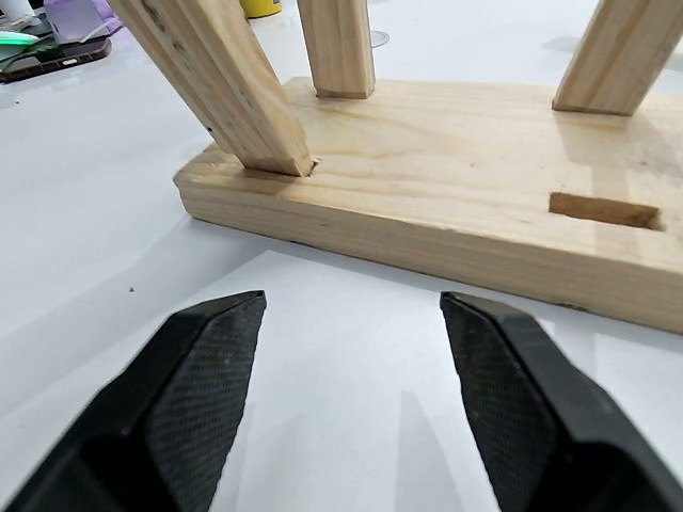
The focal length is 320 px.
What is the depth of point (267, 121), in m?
0.129
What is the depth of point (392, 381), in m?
0.114
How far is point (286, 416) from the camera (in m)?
0.110
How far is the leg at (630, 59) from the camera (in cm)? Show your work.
Actual span ~ 3.7 cm
Opposite edges: (583, 37), (658, 73)
Apparent span = sqrt((658 - 583)**2 + (73 - 37)**2) = 83 px
Distance = focal length * actual span / apparent span = 320 * 3.7 / 83 = 14.3 cm
